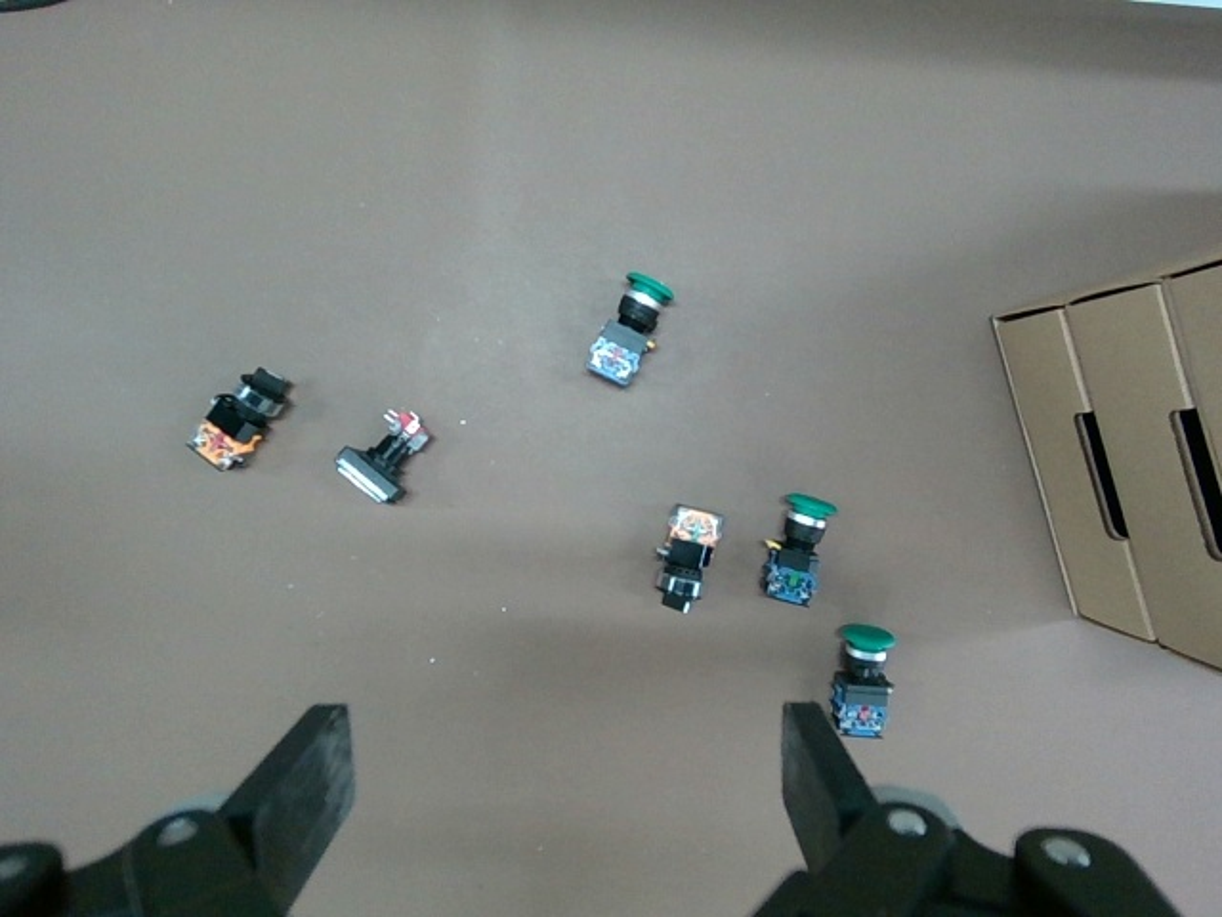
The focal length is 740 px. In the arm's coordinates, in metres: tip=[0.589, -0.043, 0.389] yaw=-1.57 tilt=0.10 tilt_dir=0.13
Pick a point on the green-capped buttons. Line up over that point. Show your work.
Green-capped buttons: at (812, 545)
Where the gripper would land: (604, 531)
Gap right in the image ≈ 0.153 m
Gap up in the image ≈ -0.010 m
Image right, in the arm's axes = (cos(yaw), sin(yaw)) = (cos(-1.57), sin(-1.57)) = (0.001, -1.000)
Image up, in the arm's axes = (-sin(yaw), cos(yaw)) = (1.000, 0.001)
Move = gap right × image right + gap up × image up = 0.153 × (0.001, -1.000) + (-0.010) × (1.000, 0.001) = (-0.010, -0.153) m
Goal = tip + move = (0.589, -0.043) + (-0.010, -0.153) = (0.579, -0.196) m
Length of the move = √((-0.010)² + (-0.153)²) = 0.153 m
Lined up already (within 0.02 m)? 0.153 ≥ 0.02, so no
